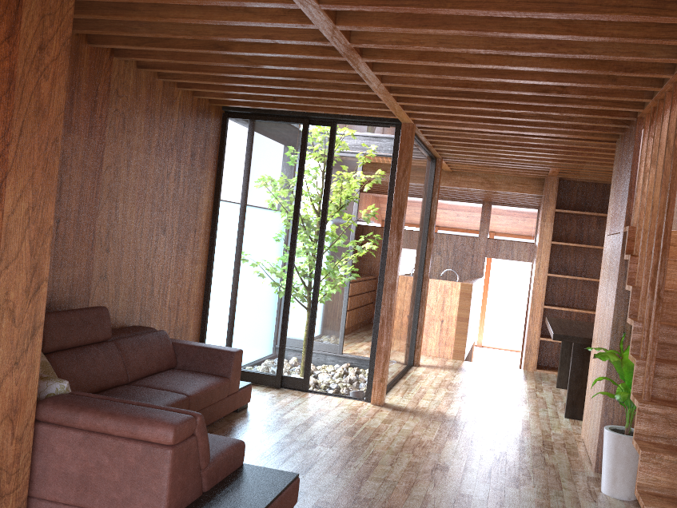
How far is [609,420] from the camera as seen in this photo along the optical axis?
4.49 metres

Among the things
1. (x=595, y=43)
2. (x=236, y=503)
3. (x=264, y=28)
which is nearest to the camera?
(x=236, y=503)

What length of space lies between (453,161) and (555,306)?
2.13m

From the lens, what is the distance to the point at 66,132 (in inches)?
162

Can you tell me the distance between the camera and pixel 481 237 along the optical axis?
1086cm

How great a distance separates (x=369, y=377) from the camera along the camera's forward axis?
5.81 meters

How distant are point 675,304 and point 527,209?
7054 mm

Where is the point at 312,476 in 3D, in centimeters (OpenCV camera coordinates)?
(-15, 123, 391)

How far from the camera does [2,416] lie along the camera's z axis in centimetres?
261

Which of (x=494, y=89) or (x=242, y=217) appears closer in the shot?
(x=494, y=89)

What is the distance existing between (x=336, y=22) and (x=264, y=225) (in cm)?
295

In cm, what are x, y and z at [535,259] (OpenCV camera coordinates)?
(233, 6, 830)

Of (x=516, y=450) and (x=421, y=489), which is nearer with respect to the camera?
(x=421, y=489)

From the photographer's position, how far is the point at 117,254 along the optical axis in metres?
4.77

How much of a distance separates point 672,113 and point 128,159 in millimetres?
3321

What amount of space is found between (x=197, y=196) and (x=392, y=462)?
9.00ft

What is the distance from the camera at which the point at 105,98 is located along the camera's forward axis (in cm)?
444

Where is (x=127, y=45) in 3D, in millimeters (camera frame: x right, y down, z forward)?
(-1217, -1206, 4144)

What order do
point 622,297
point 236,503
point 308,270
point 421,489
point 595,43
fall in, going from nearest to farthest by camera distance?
point 236,503, point 595,43, point 421,489, point 622,297, point 308,270

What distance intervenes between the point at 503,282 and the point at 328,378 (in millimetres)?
6547

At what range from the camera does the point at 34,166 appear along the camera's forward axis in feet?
8.61

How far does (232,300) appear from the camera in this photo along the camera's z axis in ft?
20.0

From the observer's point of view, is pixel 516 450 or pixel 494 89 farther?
pixel 516 450
